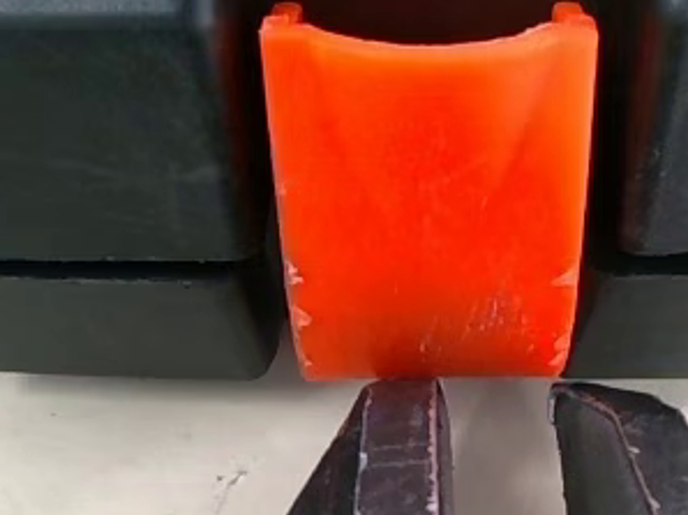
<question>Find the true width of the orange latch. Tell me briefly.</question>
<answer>2.6 cm wide.</answer>
